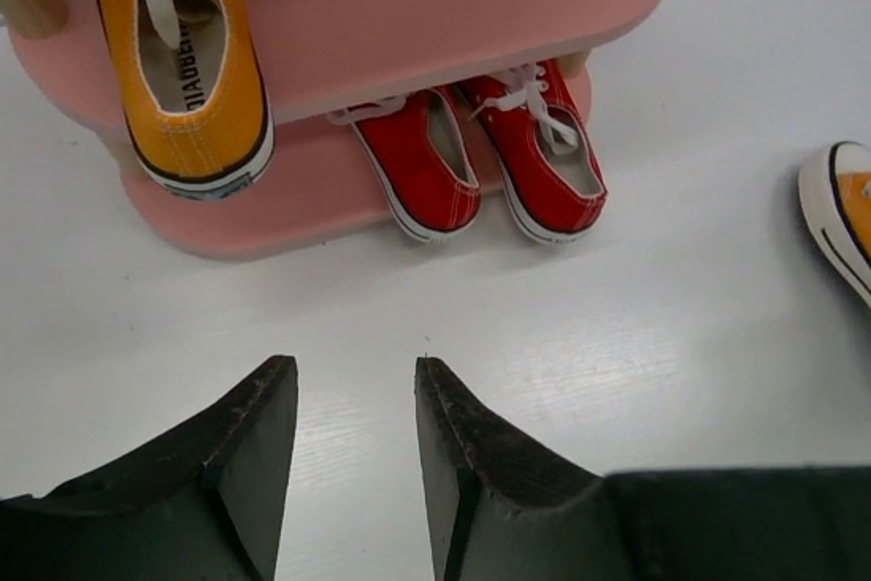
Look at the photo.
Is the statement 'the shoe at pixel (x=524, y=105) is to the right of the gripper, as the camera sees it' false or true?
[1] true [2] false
1
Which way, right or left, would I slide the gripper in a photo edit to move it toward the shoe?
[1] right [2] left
1
